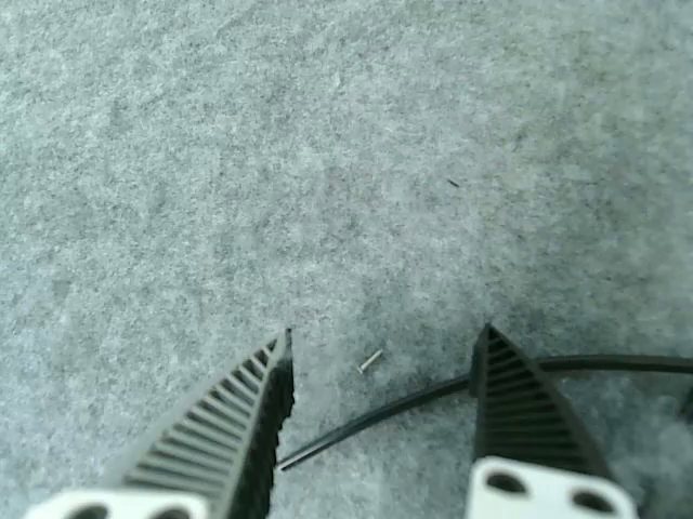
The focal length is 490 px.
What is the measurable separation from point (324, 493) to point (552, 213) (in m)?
0.108

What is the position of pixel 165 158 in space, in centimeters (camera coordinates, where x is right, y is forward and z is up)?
(-7.0, 19.0, 4.0)

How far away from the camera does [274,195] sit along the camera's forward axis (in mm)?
174

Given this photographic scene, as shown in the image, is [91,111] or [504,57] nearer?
[504,57]

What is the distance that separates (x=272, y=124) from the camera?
0.182 meters

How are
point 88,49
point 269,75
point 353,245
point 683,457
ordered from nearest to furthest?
1. point 683,457
2. point 353,245
3. point 269,75
4. point 88,49

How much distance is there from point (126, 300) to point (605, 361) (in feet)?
0.516

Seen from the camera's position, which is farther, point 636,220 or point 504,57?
point 504,57

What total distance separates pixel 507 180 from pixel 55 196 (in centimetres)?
17.4

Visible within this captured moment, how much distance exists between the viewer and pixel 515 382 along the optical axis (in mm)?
100

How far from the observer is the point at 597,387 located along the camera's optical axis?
0.439 feet

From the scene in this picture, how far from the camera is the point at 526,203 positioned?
0.151 metres

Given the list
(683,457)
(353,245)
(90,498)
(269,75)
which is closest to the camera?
(90,498)

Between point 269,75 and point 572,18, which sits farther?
point 269,75

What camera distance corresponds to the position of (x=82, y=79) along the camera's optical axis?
0.694 feet

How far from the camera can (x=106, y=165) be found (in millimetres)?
196

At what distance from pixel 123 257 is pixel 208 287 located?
1.49 inches

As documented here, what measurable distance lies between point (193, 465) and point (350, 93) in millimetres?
137

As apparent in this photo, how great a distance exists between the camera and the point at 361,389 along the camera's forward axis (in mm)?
149

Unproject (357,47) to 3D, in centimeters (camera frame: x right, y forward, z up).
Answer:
(0.5, 18.2, 8.0)

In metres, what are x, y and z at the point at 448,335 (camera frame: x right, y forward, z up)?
(0.031, 0.147, -0.023)

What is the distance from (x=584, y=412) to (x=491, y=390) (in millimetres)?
52

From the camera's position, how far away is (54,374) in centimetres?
17.7
